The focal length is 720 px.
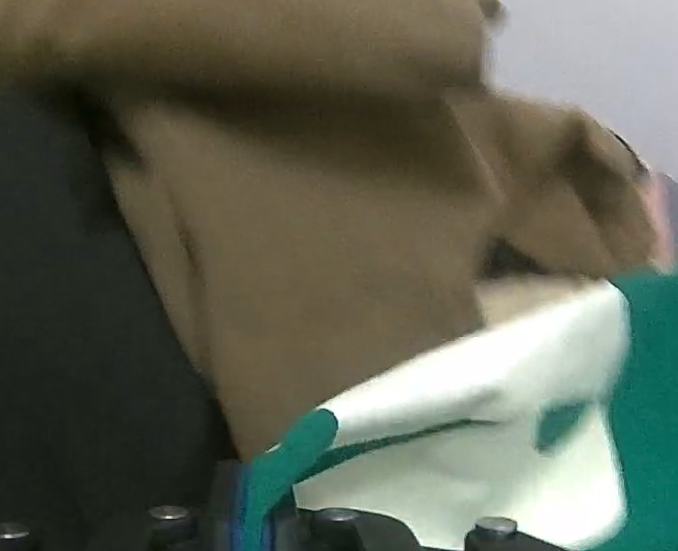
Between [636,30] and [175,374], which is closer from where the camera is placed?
[175,374]

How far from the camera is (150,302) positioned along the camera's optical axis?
353 millimetres

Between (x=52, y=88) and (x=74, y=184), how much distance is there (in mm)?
63

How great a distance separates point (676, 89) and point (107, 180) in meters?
1.46

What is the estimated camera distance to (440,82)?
1.214 feet

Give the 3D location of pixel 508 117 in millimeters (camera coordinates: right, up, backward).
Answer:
(121, 112, -501)

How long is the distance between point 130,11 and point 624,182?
1.229ft

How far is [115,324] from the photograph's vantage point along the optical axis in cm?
34.6

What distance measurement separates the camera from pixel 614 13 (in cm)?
142.3

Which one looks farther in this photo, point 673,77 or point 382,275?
point 673,77

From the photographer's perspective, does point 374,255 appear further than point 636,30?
No

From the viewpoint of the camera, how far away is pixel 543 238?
1.681ft

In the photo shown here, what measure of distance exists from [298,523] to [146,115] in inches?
11.70

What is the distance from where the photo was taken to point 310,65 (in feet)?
1.17

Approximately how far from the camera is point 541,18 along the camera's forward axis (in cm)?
149.6

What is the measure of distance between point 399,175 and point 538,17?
1291 mm

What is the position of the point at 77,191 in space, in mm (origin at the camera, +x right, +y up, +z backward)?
(-137, 46, -368)

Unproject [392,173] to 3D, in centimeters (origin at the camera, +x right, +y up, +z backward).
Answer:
(2.9, 5.4, -38.5)

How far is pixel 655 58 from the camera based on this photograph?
4.761ft

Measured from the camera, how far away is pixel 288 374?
1.101 ft

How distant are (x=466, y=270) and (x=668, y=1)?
4.291ft
